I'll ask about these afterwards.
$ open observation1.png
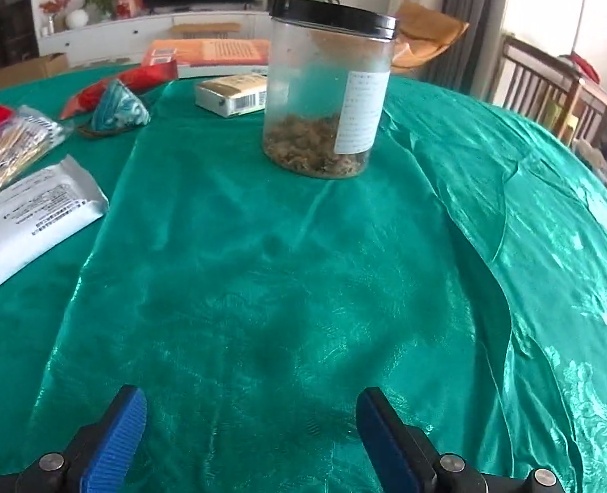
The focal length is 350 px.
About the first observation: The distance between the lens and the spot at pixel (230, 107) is 29.0 cm.
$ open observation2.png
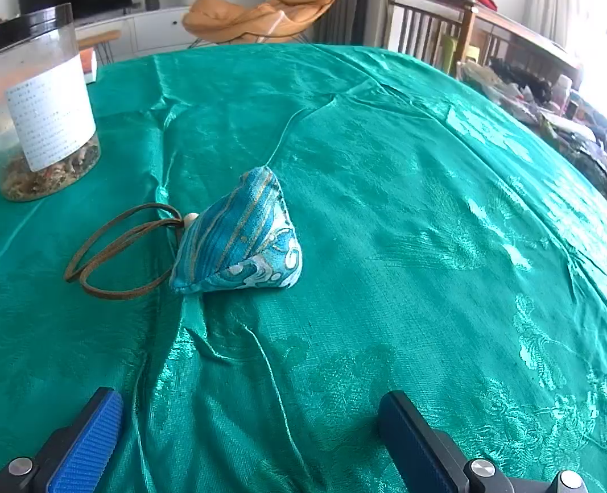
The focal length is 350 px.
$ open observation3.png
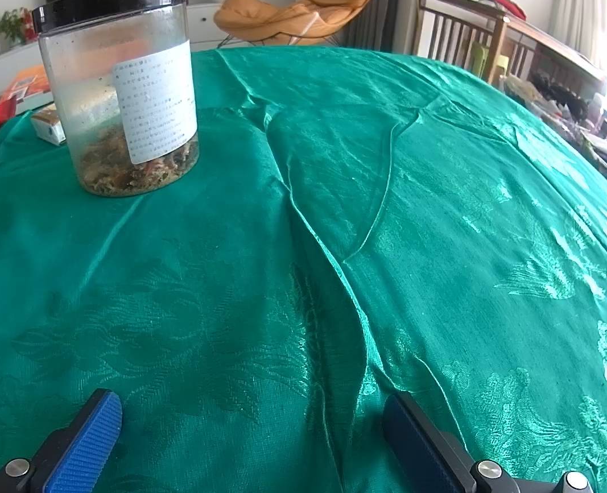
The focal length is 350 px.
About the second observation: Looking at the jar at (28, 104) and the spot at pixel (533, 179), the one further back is the spot at pixel (533, 179).
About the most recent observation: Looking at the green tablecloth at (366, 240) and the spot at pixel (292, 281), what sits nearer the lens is the spot at pixel (292, 281).
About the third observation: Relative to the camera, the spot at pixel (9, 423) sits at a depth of 8.3 cm.
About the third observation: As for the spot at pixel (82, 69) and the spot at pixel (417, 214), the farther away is the spot at pixel (417, 214).
